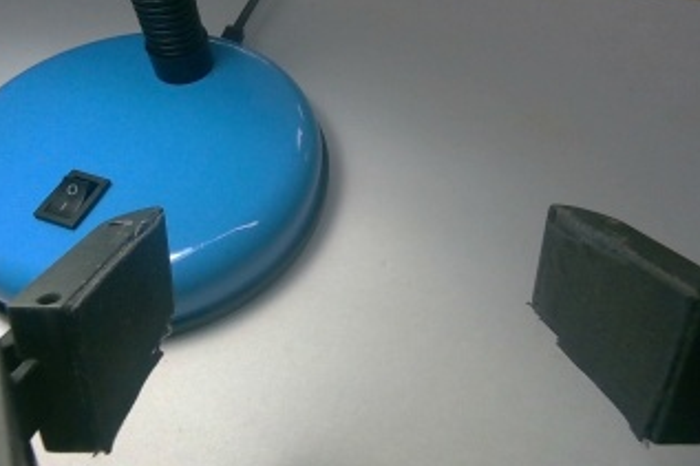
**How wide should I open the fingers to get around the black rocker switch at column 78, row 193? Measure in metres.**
0.020 m.

